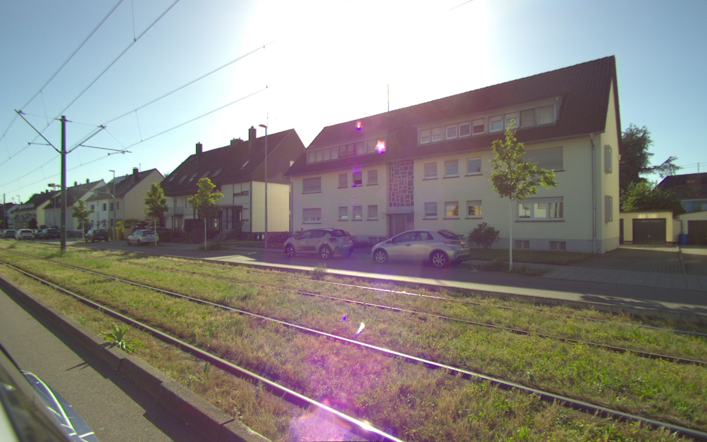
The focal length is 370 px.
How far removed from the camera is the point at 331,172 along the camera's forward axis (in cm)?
2986

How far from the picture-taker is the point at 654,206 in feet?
113

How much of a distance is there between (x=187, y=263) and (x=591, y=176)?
20.1m

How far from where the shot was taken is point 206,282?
33.1 feet

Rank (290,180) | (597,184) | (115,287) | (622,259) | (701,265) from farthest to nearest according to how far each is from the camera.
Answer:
(290,180), (597,184), (622,259), (701,265), (115,287)

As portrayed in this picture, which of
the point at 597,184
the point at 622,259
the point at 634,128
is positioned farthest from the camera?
the point at 634,128

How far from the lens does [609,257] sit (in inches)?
674

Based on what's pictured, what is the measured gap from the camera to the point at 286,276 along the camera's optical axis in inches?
452

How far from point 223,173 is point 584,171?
36432mm

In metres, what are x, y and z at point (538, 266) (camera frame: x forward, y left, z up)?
(14.00, -7.26, -1.73)

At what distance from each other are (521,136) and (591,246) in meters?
6.77

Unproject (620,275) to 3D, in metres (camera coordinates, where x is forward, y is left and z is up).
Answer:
(11.44, -8.49, -1.69)

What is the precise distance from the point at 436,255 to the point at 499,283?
12.4 ft

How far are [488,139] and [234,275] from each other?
17.3 meters

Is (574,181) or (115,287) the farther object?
(574,181)

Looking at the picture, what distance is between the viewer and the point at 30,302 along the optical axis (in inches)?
277

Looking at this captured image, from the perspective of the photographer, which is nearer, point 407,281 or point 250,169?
point 407,281

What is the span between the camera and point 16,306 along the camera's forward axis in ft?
23.6

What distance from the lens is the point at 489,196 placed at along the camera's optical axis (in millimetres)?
22173

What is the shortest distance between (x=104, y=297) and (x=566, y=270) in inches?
542

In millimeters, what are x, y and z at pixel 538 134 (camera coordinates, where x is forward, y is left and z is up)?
(20161, -10445, 4544)

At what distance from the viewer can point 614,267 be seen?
538 inches

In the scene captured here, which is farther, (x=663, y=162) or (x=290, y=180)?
(x=663, y=162)
